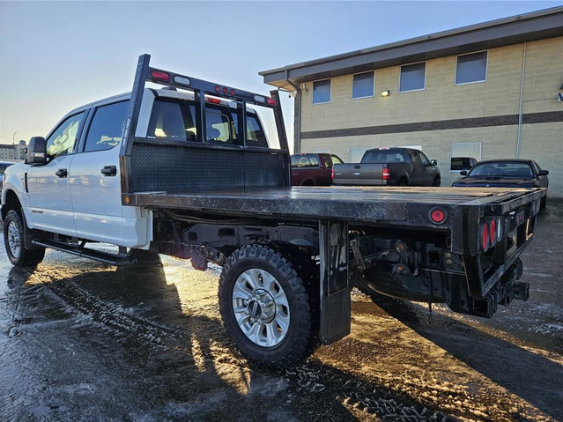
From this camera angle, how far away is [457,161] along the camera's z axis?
56.4 ft

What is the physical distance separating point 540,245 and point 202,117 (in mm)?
6857

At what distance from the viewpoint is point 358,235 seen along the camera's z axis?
2971 millimetres

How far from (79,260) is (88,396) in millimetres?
4821

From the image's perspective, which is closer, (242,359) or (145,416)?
(145,416)

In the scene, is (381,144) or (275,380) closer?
(275,380)

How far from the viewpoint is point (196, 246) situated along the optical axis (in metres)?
4.01

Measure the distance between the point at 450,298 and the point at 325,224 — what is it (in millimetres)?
979

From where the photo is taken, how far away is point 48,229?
18.4ft

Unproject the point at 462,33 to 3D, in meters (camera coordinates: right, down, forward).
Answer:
(6.98, -6.81, 15.61)

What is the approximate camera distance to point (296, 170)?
50.7 ft

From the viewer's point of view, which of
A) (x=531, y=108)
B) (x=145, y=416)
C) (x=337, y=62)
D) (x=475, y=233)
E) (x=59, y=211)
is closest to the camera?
(x=475, y=233)

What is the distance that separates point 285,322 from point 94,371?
150 centimetres

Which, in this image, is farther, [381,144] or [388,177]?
[381,144]

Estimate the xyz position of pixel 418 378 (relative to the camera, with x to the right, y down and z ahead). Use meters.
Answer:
(0.99, 1.21, 2.92)

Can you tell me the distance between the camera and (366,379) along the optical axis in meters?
2.92

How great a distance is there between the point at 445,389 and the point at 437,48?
16.4 metres

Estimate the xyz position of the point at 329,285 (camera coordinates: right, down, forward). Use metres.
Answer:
(0.33, 0.51, 2.78)

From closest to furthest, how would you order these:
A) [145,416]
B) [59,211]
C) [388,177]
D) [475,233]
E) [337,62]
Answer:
[475,233] < [145,416] < [59,211] < [388,177] < [337,62]

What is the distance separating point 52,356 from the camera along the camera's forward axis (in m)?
3.33

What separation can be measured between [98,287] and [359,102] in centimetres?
1675

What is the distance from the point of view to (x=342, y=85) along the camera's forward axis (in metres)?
20.0

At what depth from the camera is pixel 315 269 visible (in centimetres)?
306
